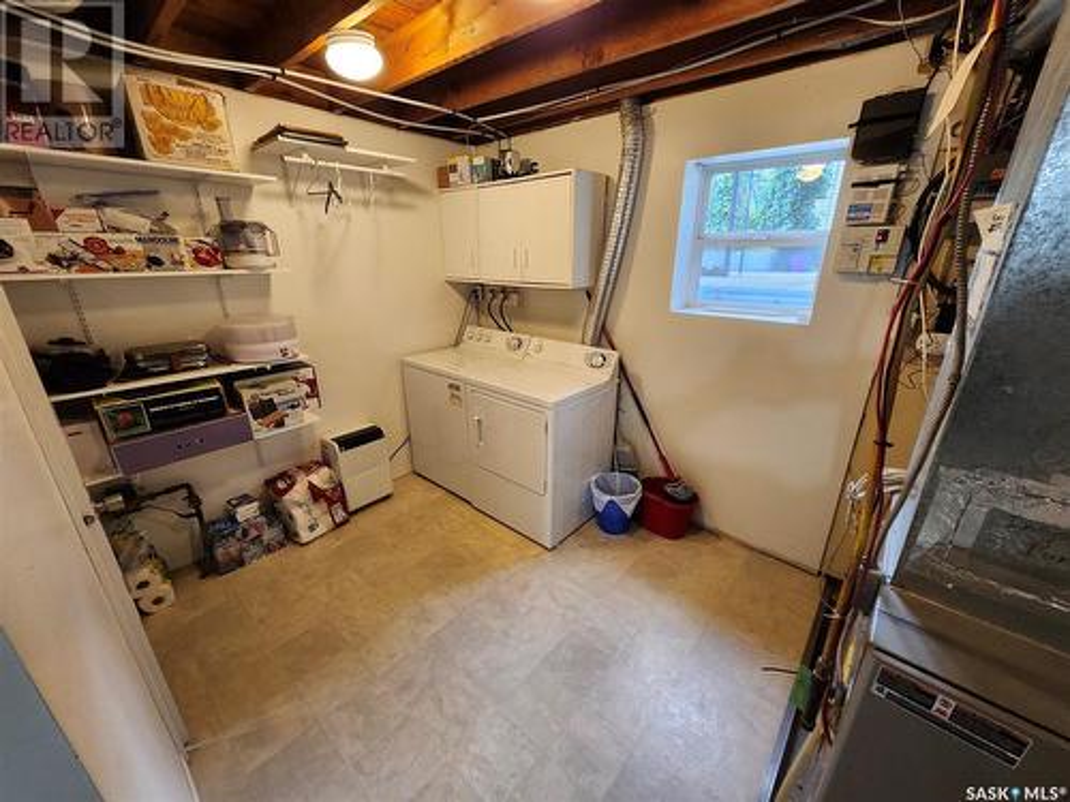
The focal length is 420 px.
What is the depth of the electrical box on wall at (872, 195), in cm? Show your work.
Edge pixels: (872, 166), (872, 225)
Physical size ≈ 23.3 cm
Apparent size = 225 - 166 = 59 px
Distance from the camera = focal length · physical size / apparent size = 420 · 23.3 / 59 = 165.9 cm
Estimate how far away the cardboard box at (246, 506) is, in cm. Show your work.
Edge pixels: (228, 512), (260, 501)
Physical size ≈ 18.8 cm
Apparent size = √((260 - 228)² + (512 - 501)²) = 34 px
Distance from the camera = focal length · physical size / apparent size = 420 · 18.8 / 34 = 232.2 cm
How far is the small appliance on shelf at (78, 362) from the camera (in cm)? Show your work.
Edge pixels: (35, 365), (113, 365)
Physical size ≈ 30.6 cm
Apparent size = 113 - 35 = 78 px
Distance from the camera = focal length · physical size / apparent size = 420 · 30.6 / 78 = 164.8 cm
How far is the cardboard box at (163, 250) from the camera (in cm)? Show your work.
Edge pixels: (141, 252), (185, 253)
Physical size ≈ 18.4 cm
Apparent size = √((185 - 141)² + (253 - 252)²) = 44 px
Distance from the camera = focal length · physical size / apparent size = 420 · 18.4 / 44 = 175.6 cm
